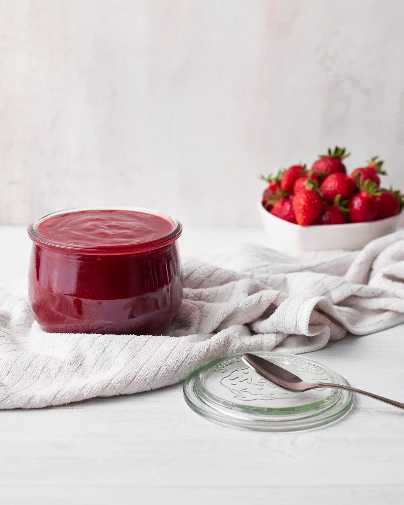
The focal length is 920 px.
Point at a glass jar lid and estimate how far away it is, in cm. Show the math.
Pixel: (265, 397)
Edges: (183, 390), (352, 400)
Apparent size = √((352 - 183)² + (400 - 390)²) = 169 px
Real size ≈ 10.7 cm
Depth = focal length · real size / apparent size = 920 · 10.7 / 169 = 58.2 cm
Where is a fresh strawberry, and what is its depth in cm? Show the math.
Pixel: (307, 203)
Edges: (303, 226), (312, 179)
Apparent size = √((312 - 303)² + (226 - 179)²) = 48 px
Real size ≈ 4.5 cm
Depth = focal length · real size / apparent size = 920 · 4.5 / 48 = 86.2 cm
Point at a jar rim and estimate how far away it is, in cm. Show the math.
Pixel: (105, 248)
Edges: (29, 236), (180, 233)
Apparent size = √((180 - 29)² + (236 - 233)²) = 151 px
Real size ≈ 10.4 cm
Depth = focal length · real size / apparent size = 920 · 10.4 / 151 = 63.4 cm
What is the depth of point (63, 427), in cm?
56.3
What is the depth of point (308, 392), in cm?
58.9
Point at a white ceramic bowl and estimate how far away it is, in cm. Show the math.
Pixel: (323, 234)
Edges: (267, 235), (395, 230)
Apparent size = √((395 - 267)² + (235 - 230)²) = 128 px
Real size ≈ 12.3 cm
Depth = focal length · real size / apparent size = 920 · 12.3 / 128 = 88.4 cm
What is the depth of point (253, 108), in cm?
103.5
